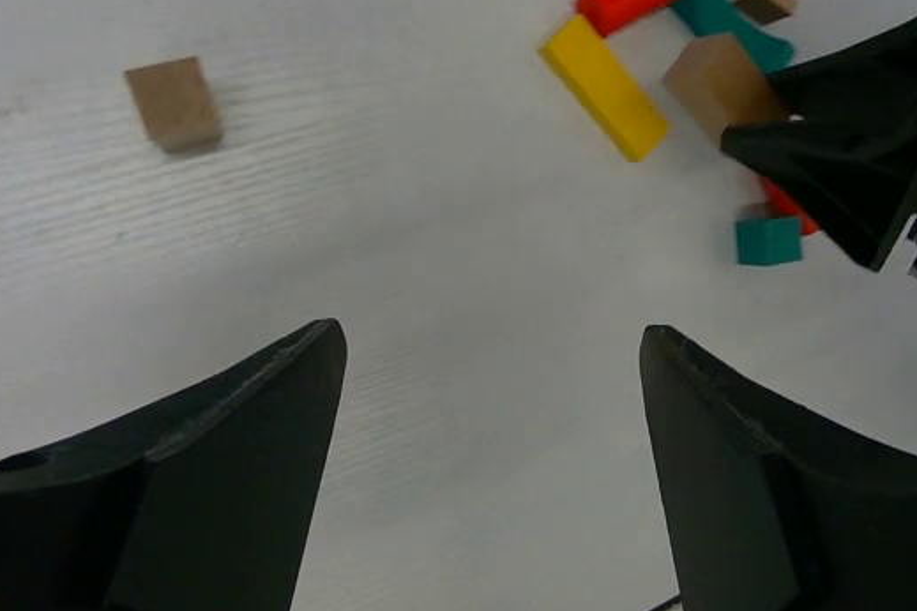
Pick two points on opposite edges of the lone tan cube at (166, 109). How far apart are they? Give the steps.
Real span ≈ 2.4 cm
Endpoints: (141, 119), (210, 94)
Span in the image = √((210 − 141)² + (119 − 94)²) = 73 px
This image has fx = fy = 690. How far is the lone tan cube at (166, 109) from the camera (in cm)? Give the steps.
Distance from the camera = focal length × real span ÷ span in the image = 690 × 2.4 ÷ 73 = 22.7 cm
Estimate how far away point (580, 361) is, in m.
0.36
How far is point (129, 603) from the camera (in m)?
0.07
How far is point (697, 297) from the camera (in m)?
0.38
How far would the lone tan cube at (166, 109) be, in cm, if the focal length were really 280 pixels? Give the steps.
Distance from the camera = focal length × real span ÷ span in the image = 280 × 2.4 ÷ 73 = 9.2 cm
